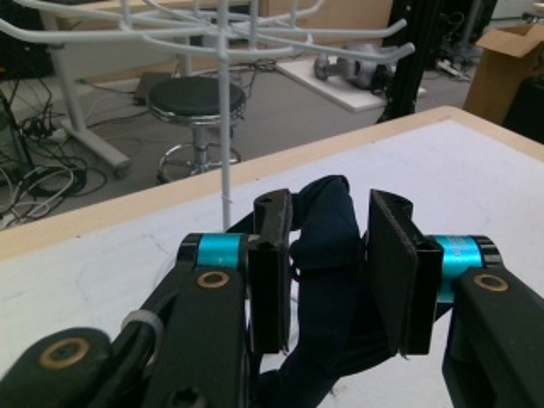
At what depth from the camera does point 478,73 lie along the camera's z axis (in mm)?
2016

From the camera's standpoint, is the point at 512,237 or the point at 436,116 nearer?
the point at 512,237

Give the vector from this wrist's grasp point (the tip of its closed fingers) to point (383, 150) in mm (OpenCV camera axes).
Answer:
(144, -85, 411)

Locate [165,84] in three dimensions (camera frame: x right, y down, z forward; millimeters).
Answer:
(-358, -407, 1272)

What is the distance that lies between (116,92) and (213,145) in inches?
41.93

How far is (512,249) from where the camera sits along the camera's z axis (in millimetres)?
371

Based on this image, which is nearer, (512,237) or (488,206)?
(512,237)

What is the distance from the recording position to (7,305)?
0.972 ft

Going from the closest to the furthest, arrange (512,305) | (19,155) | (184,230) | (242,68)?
(512,305), (184,230), (19,155), (242,68)

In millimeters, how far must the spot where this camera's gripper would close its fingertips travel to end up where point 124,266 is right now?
267

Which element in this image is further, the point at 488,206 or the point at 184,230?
the point at 488,206

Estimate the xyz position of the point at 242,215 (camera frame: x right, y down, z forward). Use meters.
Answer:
(-0.031, 0.012, 0.395)

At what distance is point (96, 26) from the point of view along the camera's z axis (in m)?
2.19

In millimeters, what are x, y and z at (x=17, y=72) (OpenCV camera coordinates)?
(-1498, -780, 2261)

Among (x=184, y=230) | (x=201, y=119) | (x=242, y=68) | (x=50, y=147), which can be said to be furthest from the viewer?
(x=242, y=68)

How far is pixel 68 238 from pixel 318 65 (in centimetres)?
241.3

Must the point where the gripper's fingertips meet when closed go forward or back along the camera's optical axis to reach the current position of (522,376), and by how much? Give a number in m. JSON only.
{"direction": "back", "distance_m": 0.068}

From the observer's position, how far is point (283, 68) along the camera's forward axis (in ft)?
8.77

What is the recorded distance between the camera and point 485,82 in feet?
6.56

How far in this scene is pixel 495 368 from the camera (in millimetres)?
50

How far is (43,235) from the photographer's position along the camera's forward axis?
38.7 cm

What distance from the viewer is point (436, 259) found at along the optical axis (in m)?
0.07

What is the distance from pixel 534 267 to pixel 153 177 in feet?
4.74

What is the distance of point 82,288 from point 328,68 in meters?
2.42

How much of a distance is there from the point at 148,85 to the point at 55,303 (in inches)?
83.29

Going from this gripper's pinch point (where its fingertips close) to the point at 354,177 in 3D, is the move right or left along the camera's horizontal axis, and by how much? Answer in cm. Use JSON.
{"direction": "right", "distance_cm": 8.8}

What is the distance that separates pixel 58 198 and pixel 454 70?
287.8cm
